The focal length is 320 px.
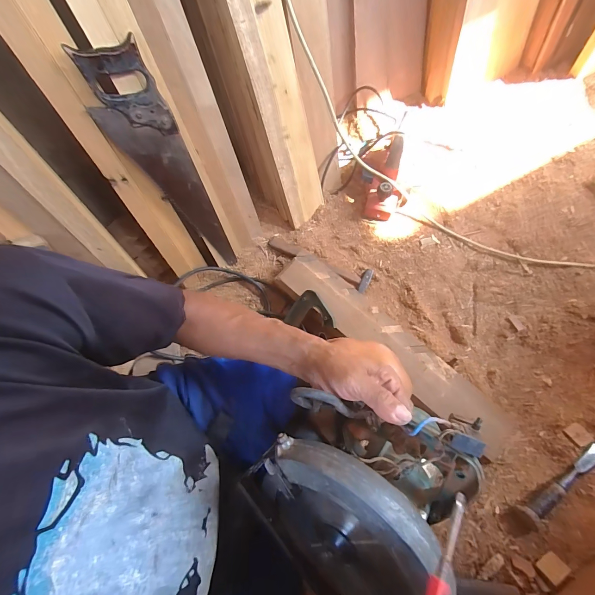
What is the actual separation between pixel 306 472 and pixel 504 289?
76.9 centimetres

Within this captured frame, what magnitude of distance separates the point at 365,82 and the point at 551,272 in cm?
78.2

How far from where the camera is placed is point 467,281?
0.83 metres

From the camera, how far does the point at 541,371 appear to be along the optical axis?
2.495ft

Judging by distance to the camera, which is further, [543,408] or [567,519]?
[543,408]

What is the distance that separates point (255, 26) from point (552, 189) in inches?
36.37

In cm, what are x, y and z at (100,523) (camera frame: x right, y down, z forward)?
(-15.8, 18.1, 25.5)

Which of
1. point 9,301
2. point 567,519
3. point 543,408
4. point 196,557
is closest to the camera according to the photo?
point 9,301

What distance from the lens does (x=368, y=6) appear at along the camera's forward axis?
2.945 feet

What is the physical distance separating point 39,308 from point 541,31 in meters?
1.56

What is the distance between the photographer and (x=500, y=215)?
2.980 ft

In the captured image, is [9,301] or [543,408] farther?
[543,408]

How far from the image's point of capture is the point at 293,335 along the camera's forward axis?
38.3 centimetres

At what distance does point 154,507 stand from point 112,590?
0.07 metres

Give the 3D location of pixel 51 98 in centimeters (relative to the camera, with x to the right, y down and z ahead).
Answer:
(-35.3, -28.5, 45.6)

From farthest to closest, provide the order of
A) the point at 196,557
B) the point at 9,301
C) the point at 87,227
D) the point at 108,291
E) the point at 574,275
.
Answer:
the point at 574,275
the point at 87,227
the point at 196,557
the point at 108,291
the point at 9,301

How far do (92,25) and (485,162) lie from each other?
1.08m

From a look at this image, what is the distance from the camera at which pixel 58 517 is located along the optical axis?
22.2cm

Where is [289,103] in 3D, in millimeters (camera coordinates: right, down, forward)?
(-18, -423, 692)

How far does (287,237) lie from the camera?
87.8cm

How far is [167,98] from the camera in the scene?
1.677 feet

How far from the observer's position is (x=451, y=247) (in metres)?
0.87

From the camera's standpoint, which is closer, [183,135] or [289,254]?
[183,135]
